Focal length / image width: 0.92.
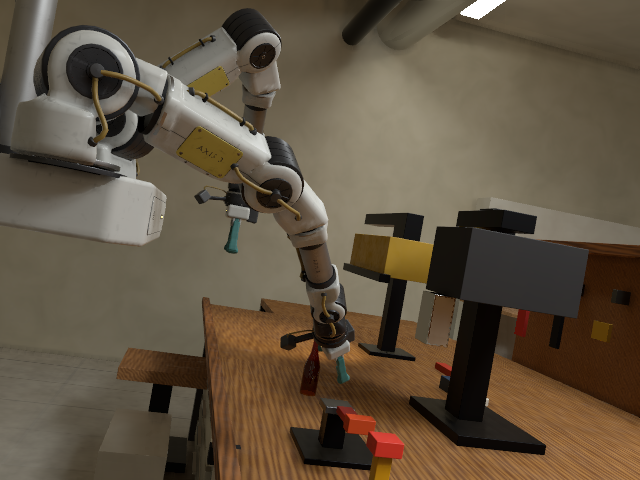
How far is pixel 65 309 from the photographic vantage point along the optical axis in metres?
4.74

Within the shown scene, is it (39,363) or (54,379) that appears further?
(39,363)

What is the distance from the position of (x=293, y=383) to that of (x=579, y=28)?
450.1 cm

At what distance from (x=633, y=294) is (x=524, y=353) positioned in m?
0.85

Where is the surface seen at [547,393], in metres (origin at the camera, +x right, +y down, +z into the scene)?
(0.995, 0.671, 2.584)

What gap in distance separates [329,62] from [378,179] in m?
1.10

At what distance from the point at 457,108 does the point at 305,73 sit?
56.16 inches

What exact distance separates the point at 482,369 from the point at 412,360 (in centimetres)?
103.5

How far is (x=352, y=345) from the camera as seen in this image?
9.630 feet

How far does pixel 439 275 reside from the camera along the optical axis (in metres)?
1.58

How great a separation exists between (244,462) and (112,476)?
4.669 ft

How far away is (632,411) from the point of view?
2455mm

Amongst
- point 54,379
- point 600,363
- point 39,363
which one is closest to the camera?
point 600,363

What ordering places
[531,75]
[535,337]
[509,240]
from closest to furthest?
1. [509,240]
2. [535,337]
3. [531,75]

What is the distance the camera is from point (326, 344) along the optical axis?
1109mm

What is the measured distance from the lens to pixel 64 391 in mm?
3871

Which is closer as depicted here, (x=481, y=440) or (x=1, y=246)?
(x=481, y=440)

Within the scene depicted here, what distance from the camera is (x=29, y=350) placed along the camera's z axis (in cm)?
469.5

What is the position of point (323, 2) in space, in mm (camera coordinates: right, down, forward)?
(30, -2045, 5087)

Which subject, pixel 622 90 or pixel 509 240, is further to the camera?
pixel 622 90

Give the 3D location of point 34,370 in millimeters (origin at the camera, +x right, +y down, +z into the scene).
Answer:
(-2034, 930, 4209)

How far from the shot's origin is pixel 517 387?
8.527 feet

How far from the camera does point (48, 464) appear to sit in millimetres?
2788
